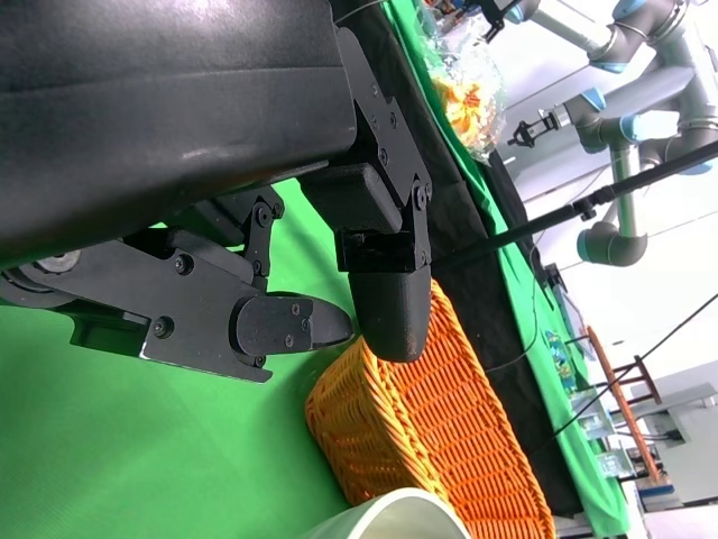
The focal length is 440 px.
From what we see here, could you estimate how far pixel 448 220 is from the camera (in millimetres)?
795

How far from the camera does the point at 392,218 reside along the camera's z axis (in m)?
0.127

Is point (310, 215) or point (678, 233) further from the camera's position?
point (678, 233)

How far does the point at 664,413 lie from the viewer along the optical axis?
1.206 metres

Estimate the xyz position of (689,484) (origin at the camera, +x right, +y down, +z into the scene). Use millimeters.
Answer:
(795, 526, 1065)

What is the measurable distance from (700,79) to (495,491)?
1.369m

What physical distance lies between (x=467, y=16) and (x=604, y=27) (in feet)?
1.956

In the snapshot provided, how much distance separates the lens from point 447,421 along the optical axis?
0.429m

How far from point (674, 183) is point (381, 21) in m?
1.305

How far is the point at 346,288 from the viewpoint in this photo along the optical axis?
1.438 feet

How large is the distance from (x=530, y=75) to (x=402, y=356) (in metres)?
1.594

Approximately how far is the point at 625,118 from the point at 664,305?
2.752ft

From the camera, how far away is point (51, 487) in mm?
172

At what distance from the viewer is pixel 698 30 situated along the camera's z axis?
120.0 cm

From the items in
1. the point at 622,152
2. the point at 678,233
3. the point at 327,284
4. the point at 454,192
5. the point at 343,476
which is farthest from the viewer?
the point at 678,233

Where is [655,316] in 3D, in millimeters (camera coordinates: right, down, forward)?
(1075, 169, 1612)

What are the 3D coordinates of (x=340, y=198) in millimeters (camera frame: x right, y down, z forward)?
(-7, -20, 120)

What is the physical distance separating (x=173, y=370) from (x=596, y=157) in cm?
160.2

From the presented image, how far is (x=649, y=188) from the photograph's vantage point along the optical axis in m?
1.518

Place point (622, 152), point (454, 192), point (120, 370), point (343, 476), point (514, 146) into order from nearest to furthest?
point (120, 370), point (343, 476), point (454, 192), point (622, 152), point (514, 146)

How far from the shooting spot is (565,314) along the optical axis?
1374 mm

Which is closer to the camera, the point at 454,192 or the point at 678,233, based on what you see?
the point at 454,192

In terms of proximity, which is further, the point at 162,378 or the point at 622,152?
the point at 622,152
